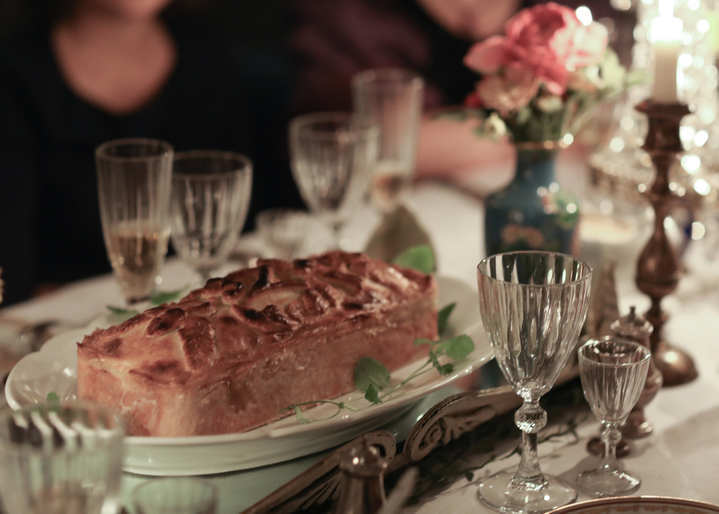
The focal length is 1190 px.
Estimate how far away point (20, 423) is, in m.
0.689
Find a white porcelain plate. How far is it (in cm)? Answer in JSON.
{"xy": [267, 436], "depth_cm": 80.8}
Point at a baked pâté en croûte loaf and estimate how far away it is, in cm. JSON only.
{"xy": [256, 343], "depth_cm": 86.2}
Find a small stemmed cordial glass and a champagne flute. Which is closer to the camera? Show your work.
Small stemmed cordial glass: pixel (611, 405), depth ≈ 85.5 cm
Champagne flute: pixel (135, 211), depth ≈ 101.5 cm
Compare the depths: 85.5 < 101.5
Closer: small stemmed cordial glass
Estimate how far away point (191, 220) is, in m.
1.043
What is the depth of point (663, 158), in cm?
99.6
